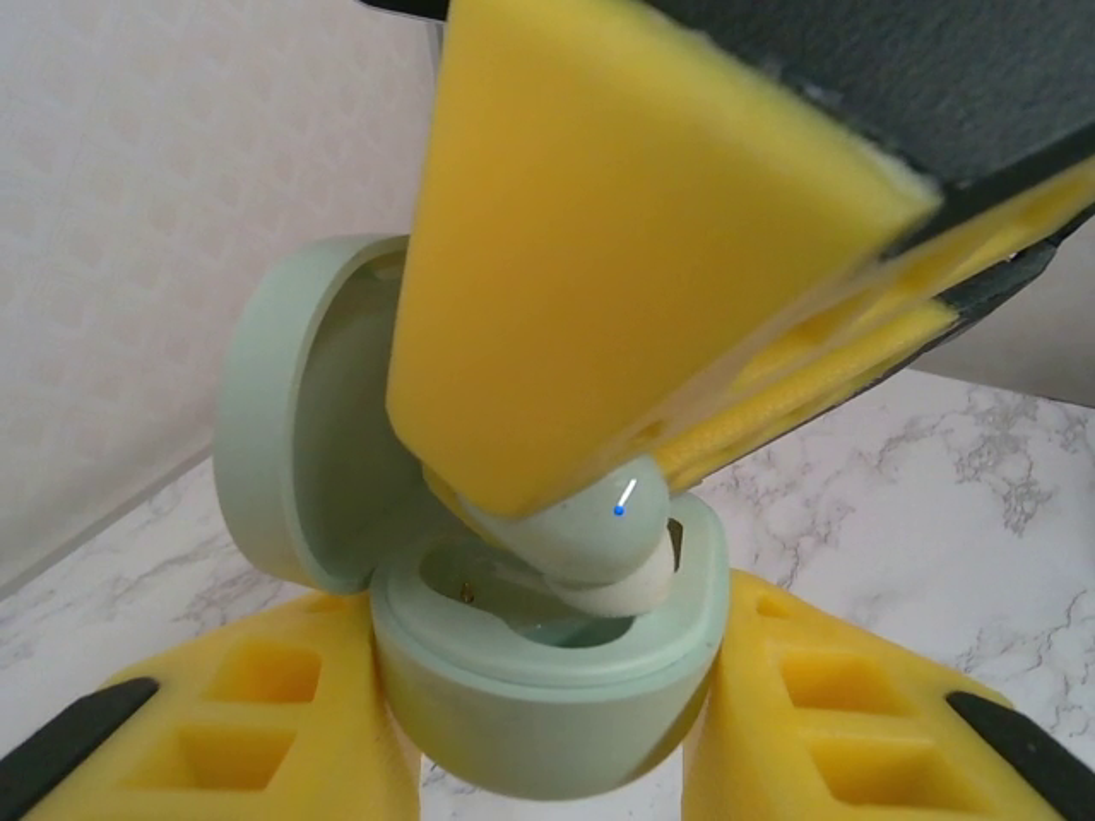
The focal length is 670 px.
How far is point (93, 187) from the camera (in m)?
0.483
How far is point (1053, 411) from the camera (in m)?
0.553
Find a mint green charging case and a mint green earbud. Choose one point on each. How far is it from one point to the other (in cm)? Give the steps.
Mint green charging case: at (550, 659), depth ≈ 5.9 cm
Mint green earbud: at (591, 522), depth ≈ 5.5 cm
Difference in the image plane ≈ 1.3 cm
Depth difference = 5.9 - 5.5 = 0.4 cm
Total distance = √(difference in the image plane² + depth difference²) = √(1.3² + 0.4²) = 1.4 cm
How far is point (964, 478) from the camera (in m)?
0.501
